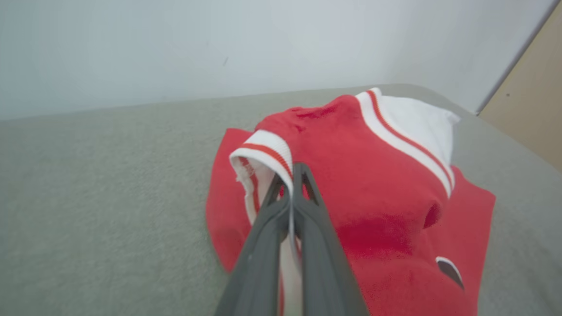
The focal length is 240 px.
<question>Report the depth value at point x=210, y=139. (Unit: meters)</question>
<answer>0.250 m</answer>
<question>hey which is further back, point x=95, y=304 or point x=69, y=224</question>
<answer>point x=69, y=224</answer>
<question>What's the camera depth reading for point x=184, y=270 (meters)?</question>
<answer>0.151 m</answer>
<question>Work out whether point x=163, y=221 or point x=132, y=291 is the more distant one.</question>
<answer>point x=163, y=221</answer>
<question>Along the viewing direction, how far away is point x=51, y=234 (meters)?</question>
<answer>0.152 m</answer>
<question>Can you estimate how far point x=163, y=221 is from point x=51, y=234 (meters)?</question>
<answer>0.070 m</answer>
